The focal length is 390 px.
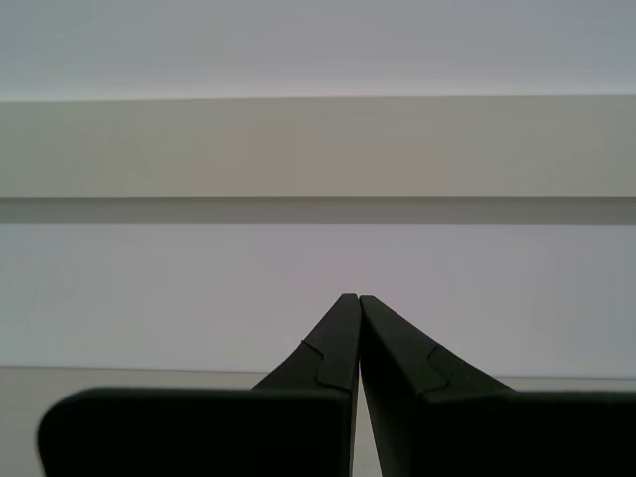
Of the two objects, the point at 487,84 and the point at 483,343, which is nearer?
the point at 487,84

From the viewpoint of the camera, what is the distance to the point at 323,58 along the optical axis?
458mm

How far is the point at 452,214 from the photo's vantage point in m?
0.532

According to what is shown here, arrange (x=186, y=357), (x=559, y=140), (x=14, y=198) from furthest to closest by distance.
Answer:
(x=186, y=357)
(x=14, y=198)
(x=559, y=140)

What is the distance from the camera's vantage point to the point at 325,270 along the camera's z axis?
1.867 feet

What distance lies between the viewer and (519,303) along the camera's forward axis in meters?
0.568

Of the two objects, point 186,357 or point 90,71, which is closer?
point 90,71

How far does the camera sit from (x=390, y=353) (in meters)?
0.071

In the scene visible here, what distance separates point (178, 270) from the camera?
1.904ft

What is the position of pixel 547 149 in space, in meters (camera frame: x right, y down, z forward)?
(0.261, -0.106, 0.448)

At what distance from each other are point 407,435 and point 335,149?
0.423 metres

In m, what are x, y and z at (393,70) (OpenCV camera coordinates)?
(0.081, -0.203, 0.457)

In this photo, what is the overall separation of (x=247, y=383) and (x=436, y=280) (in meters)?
0.325

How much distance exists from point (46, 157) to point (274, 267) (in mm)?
332

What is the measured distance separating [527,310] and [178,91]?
22.60 inches

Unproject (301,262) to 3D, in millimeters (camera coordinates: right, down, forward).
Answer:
(-34, 33, 567)

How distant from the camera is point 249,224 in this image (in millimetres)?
552

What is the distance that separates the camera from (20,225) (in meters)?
0.569

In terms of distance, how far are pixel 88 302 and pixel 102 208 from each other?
0.162 metres

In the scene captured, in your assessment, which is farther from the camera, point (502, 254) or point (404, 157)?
point (502, 254)

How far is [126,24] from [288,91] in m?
0.211

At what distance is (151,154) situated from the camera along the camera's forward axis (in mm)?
479

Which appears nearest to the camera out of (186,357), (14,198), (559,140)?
(559,140)
